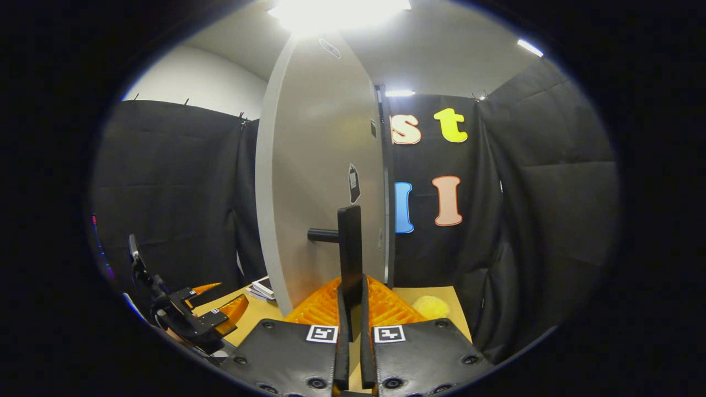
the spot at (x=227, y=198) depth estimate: 40.7in.
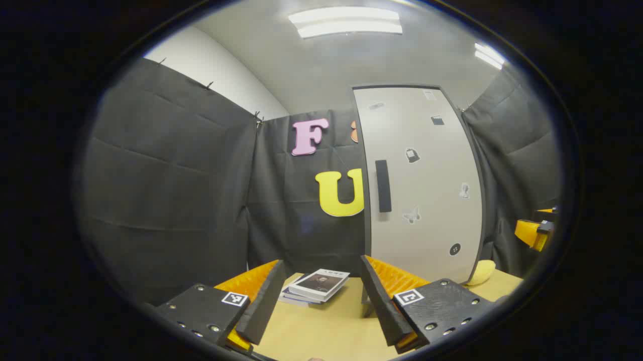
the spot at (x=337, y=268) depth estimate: 35.0in.
